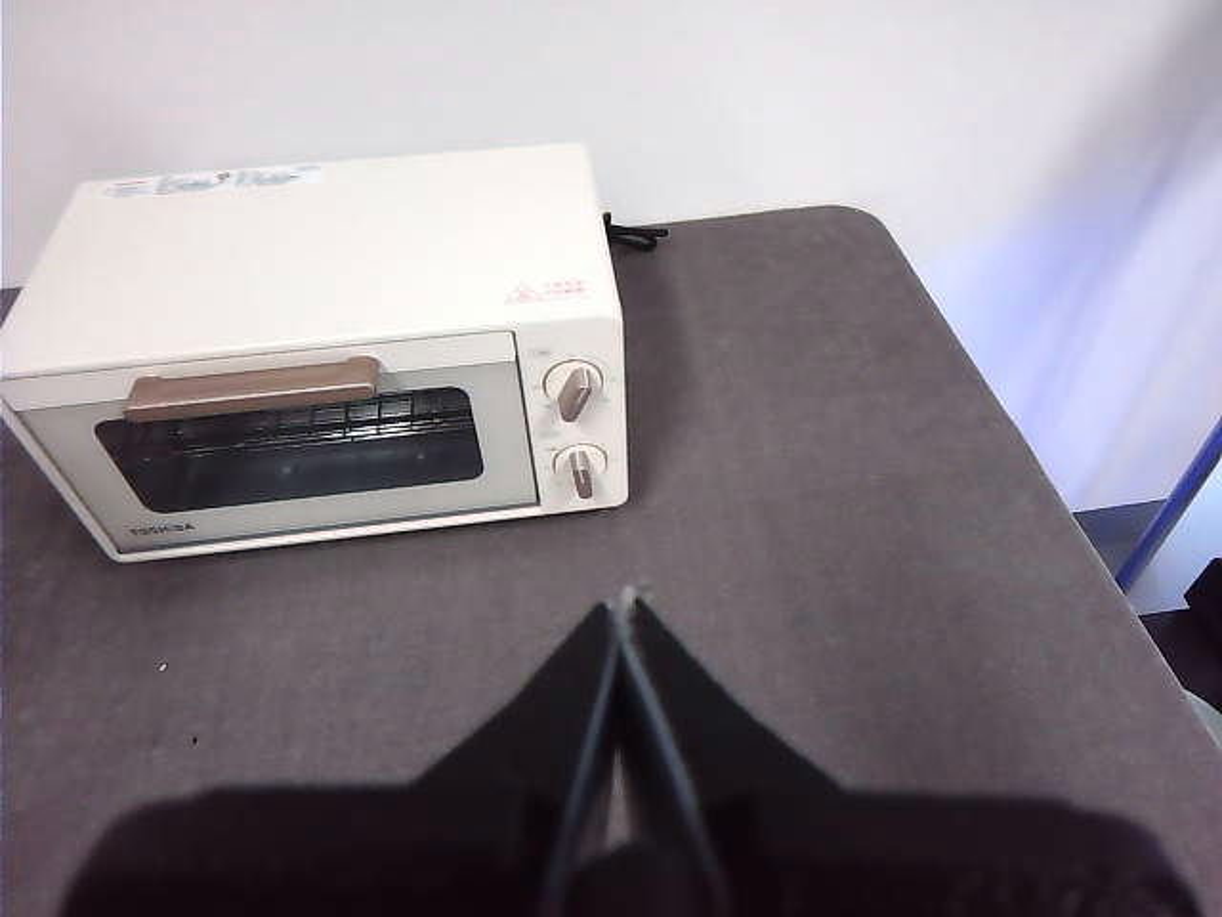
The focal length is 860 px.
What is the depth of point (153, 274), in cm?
52.6
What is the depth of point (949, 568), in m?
0.623
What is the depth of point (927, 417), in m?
0.727
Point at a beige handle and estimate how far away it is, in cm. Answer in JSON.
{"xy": [329, 383], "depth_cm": 47.6}
